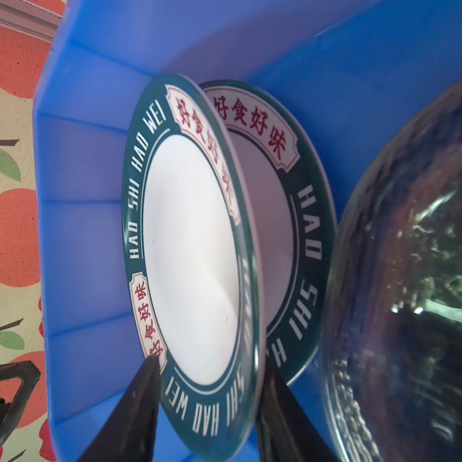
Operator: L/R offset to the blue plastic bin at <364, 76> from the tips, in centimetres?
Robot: For the blue plastic bin at <364, 76>: 6.8 centimetres to the right.
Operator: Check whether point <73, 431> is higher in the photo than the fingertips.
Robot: No.
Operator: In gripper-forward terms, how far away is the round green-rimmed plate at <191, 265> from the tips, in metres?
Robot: About 0.059 metres along the axis.
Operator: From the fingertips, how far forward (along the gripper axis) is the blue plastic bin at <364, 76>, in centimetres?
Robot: 6.1 centimetres along the approach axis.
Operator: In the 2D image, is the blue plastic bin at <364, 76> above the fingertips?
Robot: Yes.
